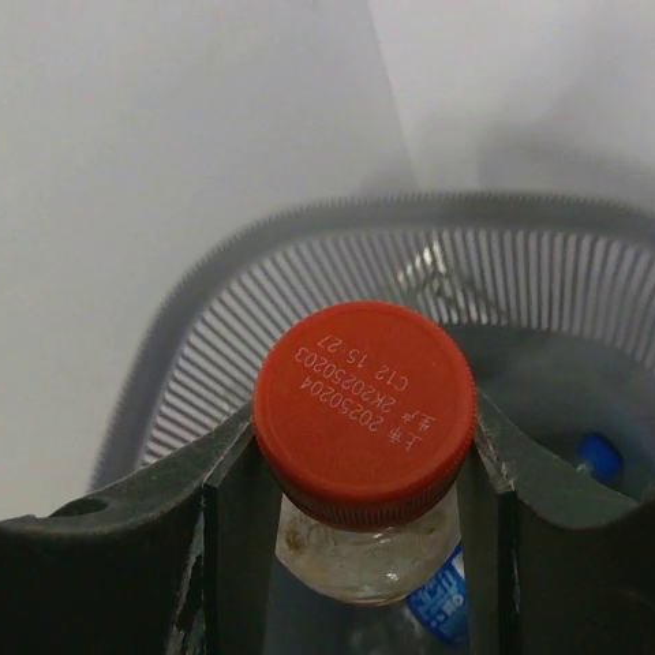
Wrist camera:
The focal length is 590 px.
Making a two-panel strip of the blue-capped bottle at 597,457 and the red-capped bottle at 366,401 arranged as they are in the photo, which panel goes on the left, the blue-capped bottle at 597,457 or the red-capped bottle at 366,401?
the red-capped bottle
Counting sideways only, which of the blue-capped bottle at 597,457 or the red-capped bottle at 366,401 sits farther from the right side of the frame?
the red-capped bottle
